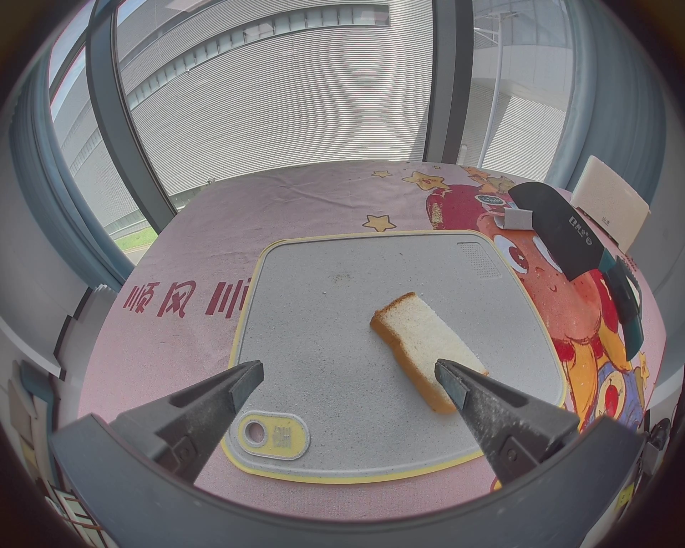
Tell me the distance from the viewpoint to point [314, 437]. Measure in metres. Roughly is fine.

Roughly 0.08 metres.

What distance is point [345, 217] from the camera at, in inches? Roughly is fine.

Roughly 9 inches.

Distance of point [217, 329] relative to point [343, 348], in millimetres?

Roughly 108 millimetres.

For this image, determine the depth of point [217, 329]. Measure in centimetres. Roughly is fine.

Roughly 14 centimetres.

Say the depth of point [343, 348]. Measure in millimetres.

Roughly 120 millimetres.

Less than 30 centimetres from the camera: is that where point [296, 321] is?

Yes.

